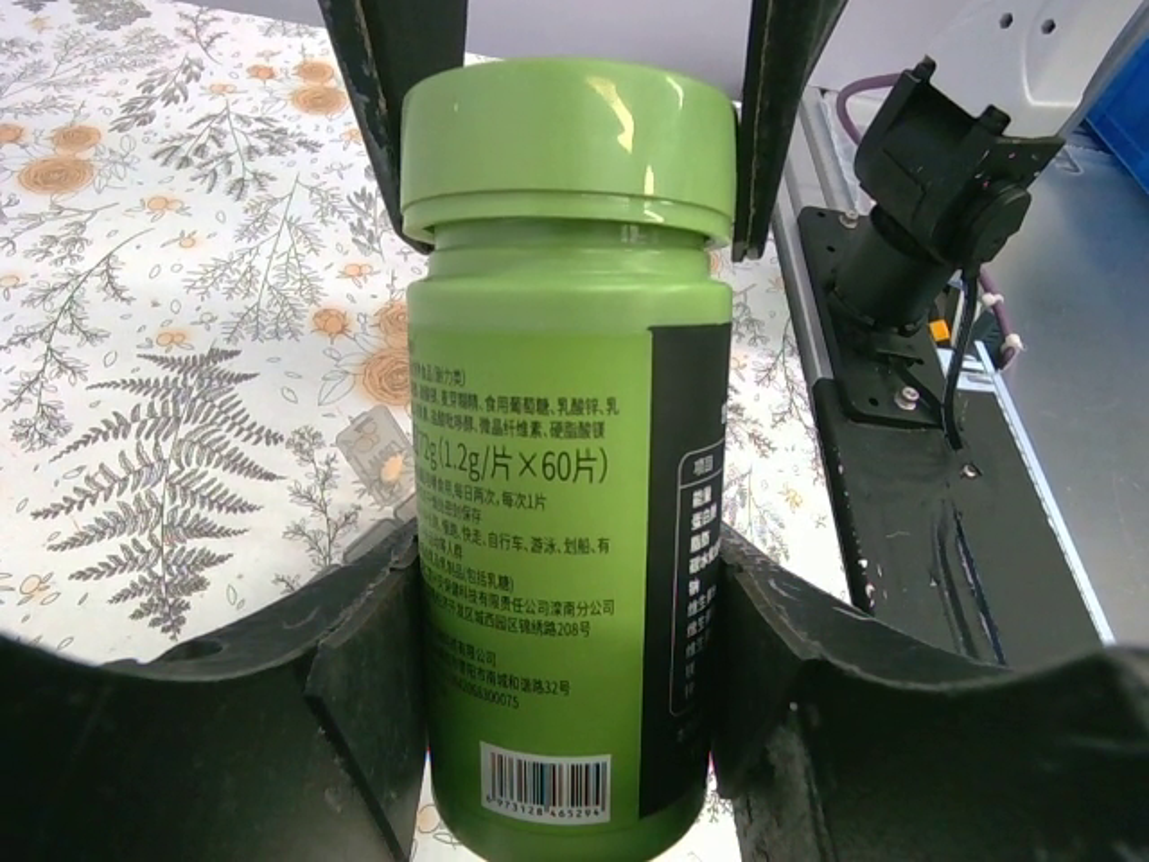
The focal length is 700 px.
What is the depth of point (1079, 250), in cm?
56.1
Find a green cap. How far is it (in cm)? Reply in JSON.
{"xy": [512, 139], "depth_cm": 8.2}
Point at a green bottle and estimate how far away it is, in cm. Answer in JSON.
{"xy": [568, 184], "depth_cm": 8.3}
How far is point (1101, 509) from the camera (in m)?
0.40
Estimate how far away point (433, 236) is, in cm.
9.7
